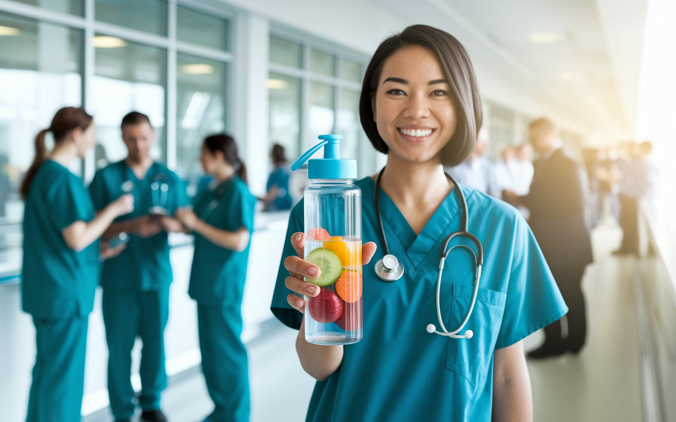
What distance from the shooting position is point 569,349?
3650mm

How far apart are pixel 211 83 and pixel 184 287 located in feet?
6.05

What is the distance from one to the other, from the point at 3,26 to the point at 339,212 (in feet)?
9.35

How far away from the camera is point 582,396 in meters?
2.96

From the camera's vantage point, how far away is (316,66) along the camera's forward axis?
18.7ft

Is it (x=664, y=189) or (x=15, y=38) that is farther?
(x=664, y=189)

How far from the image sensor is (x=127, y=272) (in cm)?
257

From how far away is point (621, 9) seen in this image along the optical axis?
169 inches

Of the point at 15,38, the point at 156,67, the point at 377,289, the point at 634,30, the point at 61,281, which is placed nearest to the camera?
the point at 377,289

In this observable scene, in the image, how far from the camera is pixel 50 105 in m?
3.07

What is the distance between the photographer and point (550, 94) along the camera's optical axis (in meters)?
14.1

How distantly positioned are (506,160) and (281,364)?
5801mm

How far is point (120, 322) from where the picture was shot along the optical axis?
2568 mm

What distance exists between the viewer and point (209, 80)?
429 centimetres

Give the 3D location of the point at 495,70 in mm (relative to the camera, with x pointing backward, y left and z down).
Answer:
(-10102, -3053, -2735)

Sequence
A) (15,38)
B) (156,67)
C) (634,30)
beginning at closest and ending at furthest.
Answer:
(15,38) → (156,67) → (634,30)

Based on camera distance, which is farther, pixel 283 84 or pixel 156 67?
pixel 283 84

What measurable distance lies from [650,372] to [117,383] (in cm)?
315

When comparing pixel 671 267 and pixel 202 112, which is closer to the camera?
pixel 671 267

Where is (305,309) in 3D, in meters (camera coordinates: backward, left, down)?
(-0.78, 0.05, 0.15)

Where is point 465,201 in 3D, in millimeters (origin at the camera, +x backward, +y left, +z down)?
(-958, -234, -17)

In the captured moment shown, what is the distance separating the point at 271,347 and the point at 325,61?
11.3 ft

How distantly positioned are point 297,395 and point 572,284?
6.50ft
